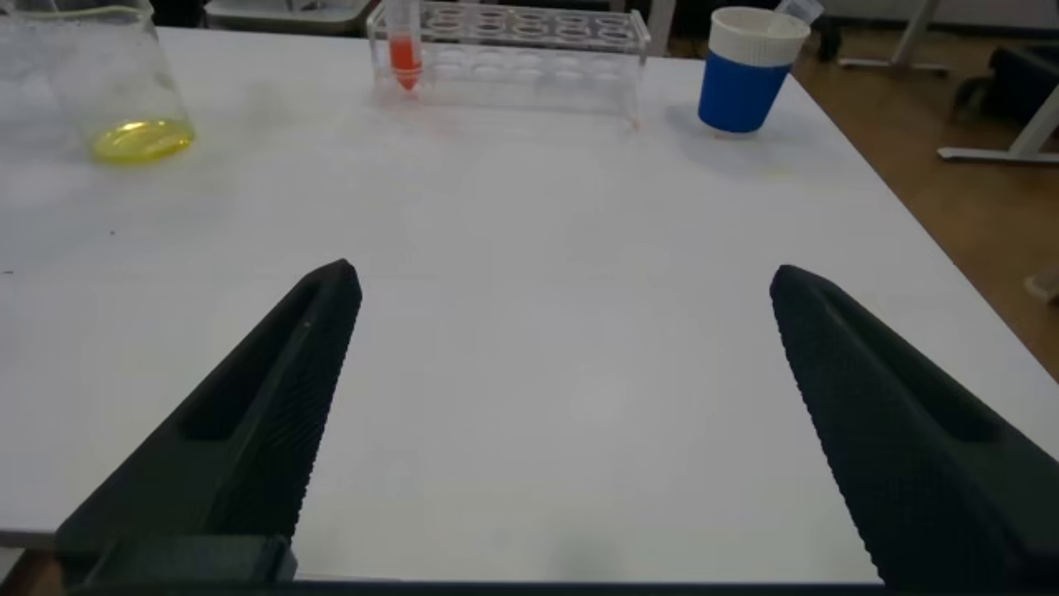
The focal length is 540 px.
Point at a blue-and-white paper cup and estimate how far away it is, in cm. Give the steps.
Position in the image: (758, 35)
Edges: (705, 64), (785, 76)
Size in the image = √((785 - 705)² + (76 - 64)²) = 81 px
Actual size ≈ 6.5 cm
Distance = focal length × actual size / size in the image = 540 × 6.5 / 81 = 43.3 cm
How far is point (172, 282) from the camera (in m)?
0.321
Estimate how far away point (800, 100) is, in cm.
54.9
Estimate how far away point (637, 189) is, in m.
0.417
